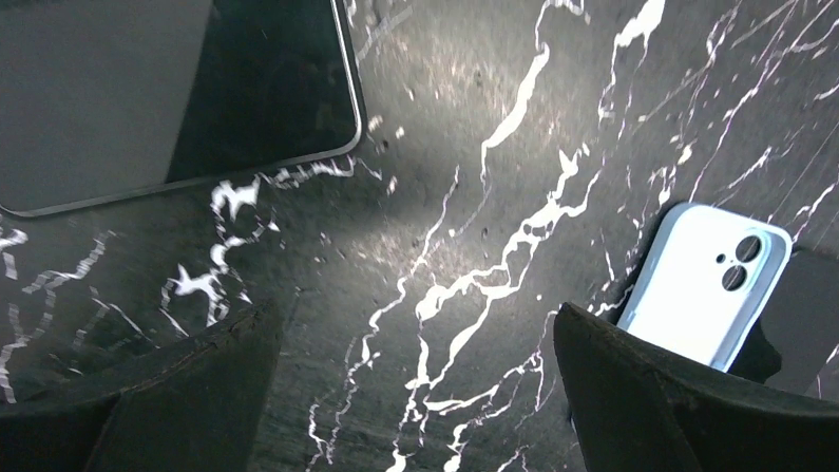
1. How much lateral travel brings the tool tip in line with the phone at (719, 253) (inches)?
6.5 inches right
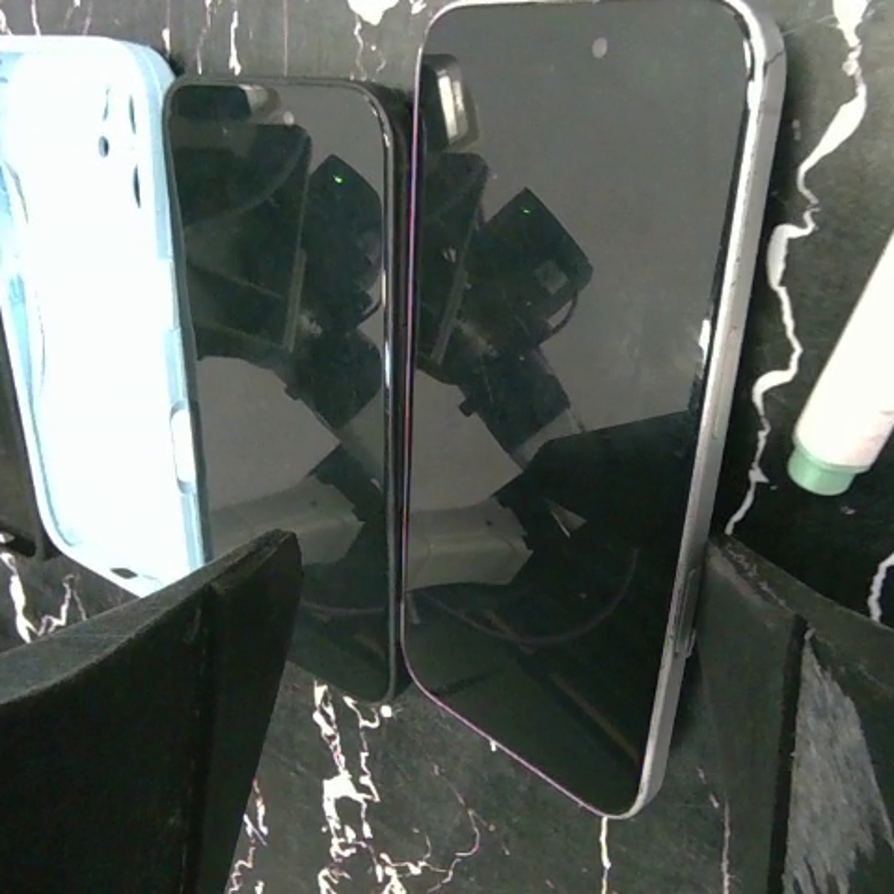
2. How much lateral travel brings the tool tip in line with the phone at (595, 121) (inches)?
0.7 inches right
